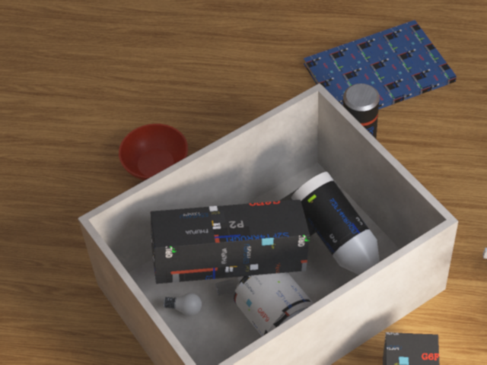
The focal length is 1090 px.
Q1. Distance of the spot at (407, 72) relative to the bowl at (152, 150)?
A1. 1.4 ft.

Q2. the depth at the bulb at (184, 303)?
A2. 5.0 ft.

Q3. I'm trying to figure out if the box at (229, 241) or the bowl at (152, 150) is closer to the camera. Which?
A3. The box.

